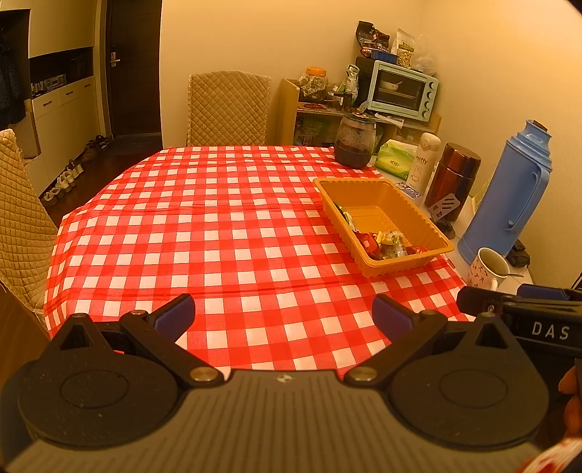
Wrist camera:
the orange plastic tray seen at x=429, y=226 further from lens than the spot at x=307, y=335 Yes.
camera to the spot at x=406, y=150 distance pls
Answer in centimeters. About 79.3 centimeters.
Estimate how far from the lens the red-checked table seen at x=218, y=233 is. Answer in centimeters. About 50.8 centimeters.
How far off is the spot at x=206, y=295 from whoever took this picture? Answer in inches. About 15.4 inches.
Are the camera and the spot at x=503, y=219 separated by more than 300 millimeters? Yes.
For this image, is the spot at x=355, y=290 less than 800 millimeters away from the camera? Yes.
